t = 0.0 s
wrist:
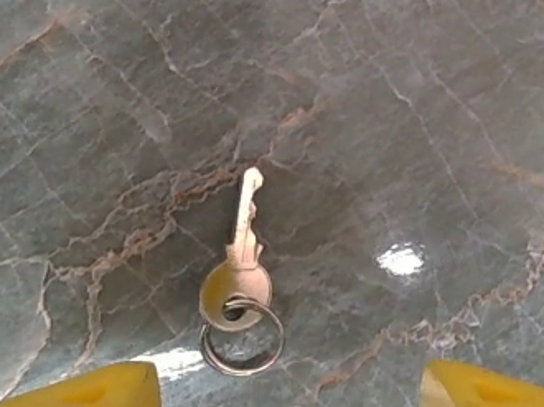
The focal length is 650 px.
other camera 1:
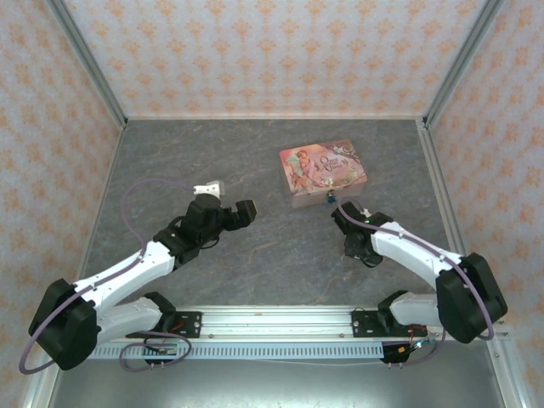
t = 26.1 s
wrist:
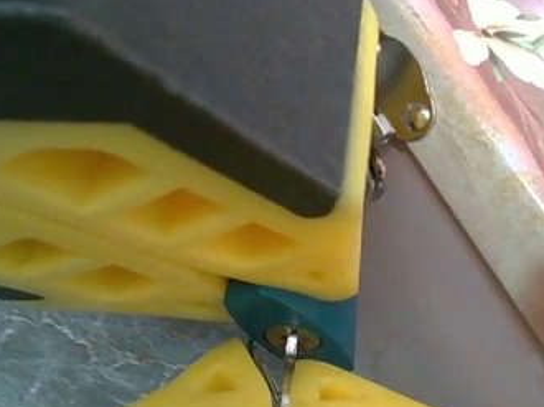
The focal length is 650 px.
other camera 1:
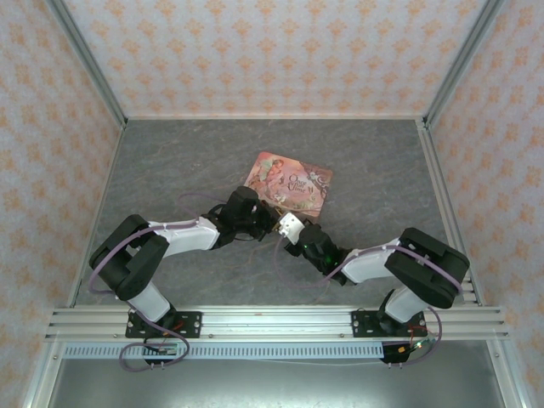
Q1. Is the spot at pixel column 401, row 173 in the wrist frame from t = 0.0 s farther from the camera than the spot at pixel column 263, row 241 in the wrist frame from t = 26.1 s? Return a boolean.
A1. true

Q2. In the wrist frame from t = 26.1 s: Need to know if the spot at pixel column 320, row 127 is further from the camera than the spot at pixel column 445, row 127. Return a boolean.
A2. false

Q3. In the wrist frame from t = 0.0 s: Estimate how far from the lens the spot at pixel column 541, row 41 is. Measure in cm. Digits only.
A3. 11.9

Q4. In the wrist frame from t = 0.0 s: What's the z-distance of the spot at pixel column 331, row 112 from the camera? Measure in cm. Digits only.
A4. 11.7

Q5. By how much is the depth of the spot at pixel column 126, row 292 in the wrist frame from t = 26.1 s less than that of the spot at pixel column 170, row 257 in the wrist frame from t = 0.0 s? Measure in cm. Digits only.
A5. 3.7

